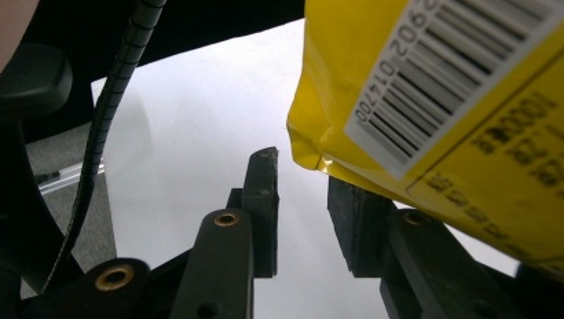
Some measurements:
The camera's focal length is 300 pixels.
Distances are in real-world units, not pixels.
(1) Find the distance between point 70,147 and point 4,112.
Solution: 1.033 m.
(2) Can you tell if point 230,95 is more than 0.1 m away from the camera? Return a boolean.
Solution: True
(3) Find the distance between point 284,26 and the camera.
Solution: 0.388 m.
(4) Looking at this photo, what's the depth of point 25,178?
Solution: 0.264 m.
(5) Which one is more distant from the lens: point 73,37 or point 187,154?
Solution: Point 73,37.
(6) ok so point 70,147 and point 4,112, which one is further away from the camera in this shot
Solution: Point 70,147.
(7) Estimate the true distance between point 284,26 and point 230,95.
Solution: 0.145 m.
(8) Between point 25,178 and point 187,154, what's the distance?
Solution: 0.149 m.
